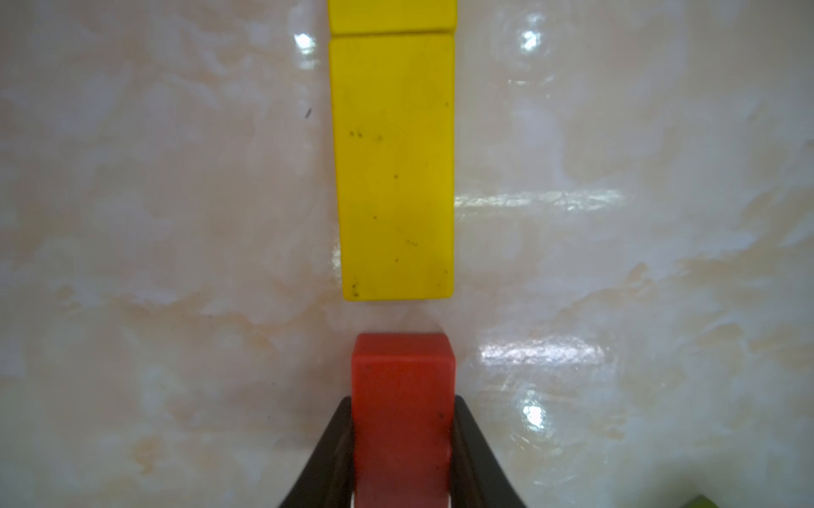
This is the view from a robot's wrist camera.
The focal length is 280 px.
Give your best guess for how wide the yellow block @ (391, 73) is. Report lengths in cm.
Answer: 2.9
